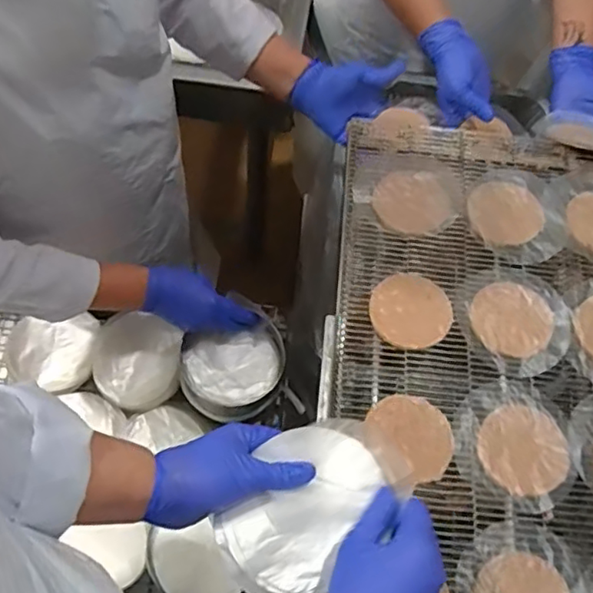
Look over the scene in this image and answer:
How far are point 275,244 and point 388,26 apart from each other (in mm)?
918

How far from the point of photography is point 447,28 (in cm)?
78.9

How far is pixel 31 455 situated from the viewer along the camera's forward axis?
15.50 inches

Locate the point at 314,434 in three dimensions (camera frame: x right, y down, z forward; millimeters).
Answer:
(15, 113, 503)

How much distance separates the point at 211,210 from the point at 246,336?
99.7cm

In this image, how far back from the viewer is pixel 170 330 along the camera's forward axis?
899mm

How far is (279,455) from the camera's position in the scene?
0.498m

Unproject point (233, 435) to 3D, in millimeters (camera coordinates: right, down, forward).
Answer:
(-52, 114, 502)

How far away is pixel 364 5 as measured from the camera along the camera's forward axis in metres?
1.025

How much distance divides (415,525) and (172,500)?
0.587ft

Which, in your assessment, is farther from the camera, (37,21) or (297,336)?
(297,336)

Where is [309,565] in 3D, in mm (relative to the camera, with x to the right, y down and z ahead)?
(10, 204, 463)

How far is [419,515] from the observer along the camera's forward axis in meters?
0.456

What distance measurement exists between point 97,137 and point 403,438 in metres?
0.444

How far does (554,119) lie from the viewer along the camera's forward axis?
2.651ft

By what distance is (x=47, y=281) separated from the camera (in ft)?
2.341

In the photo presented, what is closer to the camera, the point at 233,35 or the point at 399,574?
the point at 399,574

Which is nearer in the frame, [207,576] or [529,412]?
[529,412]

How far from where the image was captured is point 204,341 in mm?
867

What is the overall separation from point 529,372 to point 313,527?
0.946 ft

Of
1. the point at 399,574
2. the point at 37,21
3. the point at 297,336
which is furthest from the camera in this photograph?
the point at 297,336

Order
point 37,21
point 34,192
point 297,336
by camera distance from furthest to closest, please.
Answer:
point 297,336
point 34,192
point 37,21

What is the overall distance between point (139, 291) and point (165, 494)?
39.0 cm
